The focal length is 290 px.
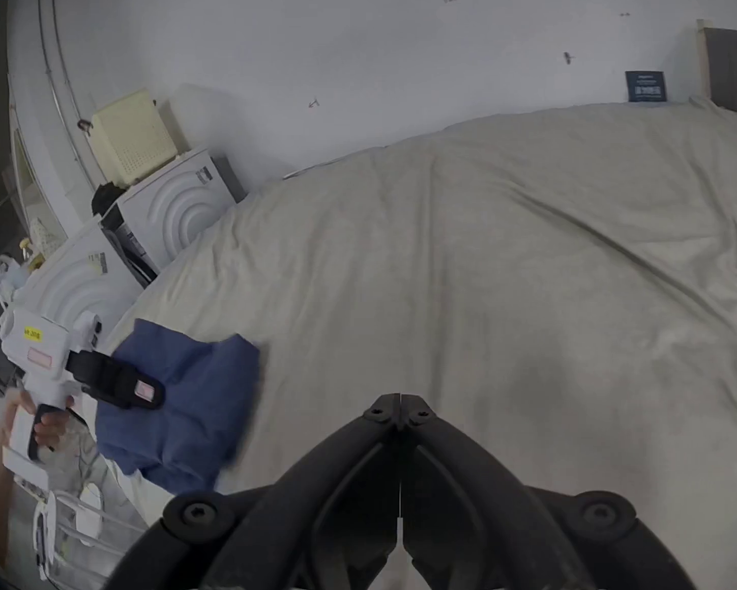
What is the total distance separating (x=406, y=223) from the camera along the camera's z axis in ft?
1.37

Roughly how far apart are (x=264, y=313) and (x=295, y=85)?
1.06 meters

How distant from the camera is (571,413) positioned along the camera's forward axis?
0.516 feet

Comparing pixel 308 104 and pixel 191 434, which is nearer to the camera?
pixel 191 434

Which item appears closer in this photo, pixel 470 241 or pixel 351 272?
pixel 470 241

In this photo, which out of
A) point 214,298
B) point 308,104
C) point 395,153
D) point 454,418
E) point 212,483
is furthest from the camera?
point 308,104

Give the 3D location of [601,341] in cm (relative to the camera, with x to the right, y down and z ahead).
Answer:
(18.4, 4.2, 17.9)

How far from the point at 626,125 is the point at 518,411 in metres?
0.72

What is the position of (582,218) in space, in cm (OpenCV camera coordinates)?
(24.6, -8.5, 26.4)

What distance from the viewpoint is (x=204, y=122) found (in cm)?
121.2

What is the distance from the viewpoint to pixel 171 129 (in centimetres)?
130.0

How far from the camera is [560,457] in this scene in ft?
0.46

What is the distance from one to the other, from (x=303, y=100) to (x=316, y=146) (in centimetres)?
21.3

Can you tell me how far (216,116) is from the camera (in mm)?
1172

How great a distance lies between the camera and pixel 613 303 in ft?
0.63

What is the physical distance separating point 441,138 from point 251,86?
3.054 ft

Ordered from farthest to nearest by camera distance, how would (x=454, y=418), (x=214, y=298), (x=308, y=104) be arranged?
(x=308, y=104) → (x=214, y=298) → (x=454, y=418)

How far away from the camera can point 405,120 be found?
0.95m

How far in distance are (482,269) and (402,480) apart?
0.25 meters

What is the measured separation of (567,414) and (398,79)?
1095mm

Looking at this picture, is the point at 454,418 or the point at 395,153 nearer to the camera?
the point at 454,418

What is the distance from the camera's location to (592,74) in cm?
56.6

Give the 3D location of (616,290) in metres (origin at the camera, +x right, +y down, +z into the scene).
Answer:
(0.223, 0.002, 0.197)
